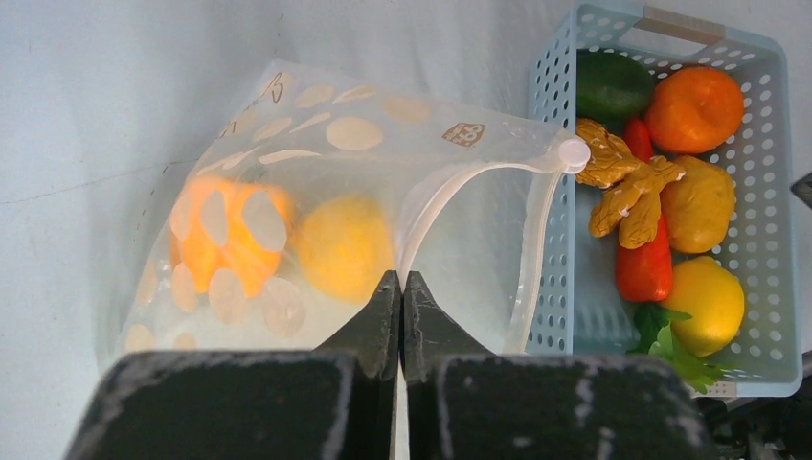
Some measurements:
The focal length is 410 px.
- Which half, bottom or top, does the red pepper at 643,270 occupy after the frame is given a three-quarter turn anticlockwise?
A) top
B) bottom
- B)
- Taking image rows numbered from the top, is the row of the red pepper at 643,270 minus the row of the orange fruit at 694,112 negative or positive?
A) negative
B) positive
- B)
